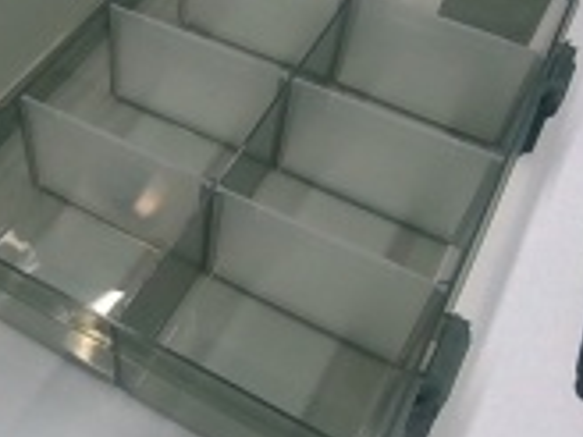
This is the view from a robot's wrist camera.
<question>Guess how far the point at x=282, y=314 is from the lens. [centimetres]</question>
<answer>23.1 centimetres</answer>
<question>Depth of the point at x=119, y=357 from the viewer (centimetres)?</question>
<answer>18.2 centimetres</answer>
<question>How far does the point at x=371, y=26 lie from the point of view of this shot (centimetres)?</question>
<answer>26.8 centimetres</answer>
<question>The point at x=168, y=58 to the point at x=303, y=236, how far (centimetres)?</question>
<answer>8.4 centimetres</answer>
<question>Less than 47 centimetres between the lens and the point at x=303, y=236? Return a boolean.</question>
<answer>True</answer>
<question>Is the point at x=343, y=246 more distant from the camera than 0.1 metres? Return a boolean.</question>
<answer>True</answer>
